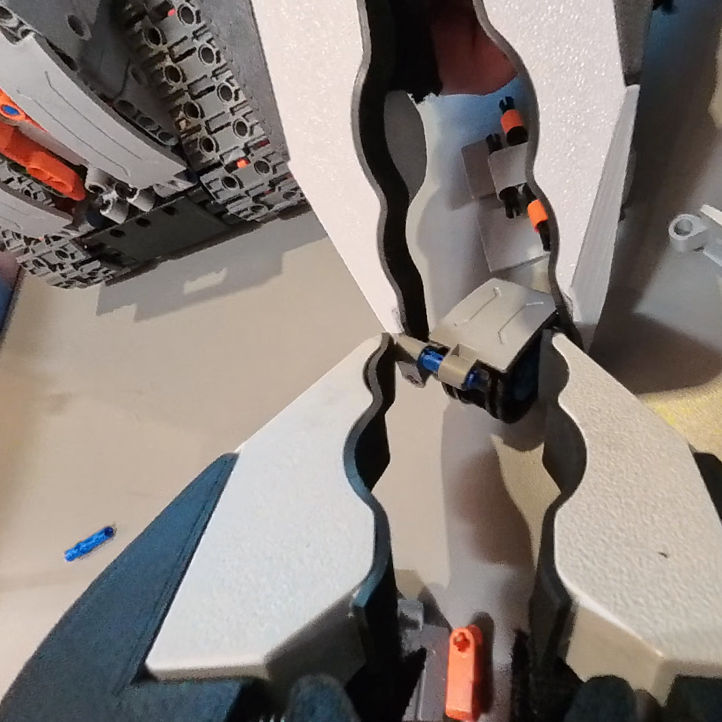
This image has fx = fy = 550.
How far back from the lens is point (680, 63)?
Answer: The camera is separated from point (680, 63) by 167 millimetres.
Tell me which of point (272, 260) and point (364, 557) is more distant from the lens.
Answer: In this photo, of point (272, 260) and point (364, 557), the more distant one is point (272, 260).
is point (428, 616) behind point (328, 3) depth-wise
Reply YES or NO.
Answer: YES
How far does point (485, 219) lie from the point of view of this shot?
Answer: The image puts point (485, 219) at a depth of 188 millimetres.
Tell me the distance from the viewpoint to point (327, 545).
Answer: In this image, the depth of point (327, 545) is roughly 77 millimetres.
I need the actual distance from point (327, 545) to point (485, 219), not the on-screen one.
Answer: The Euclidean distance from point (327, 545) to point (485, 219) measures 142 millimetres.
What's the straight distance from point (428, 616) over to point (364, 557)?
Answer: Taking depth into account, point (428, 616) and point (364, 557) are 100 millimetres apart.
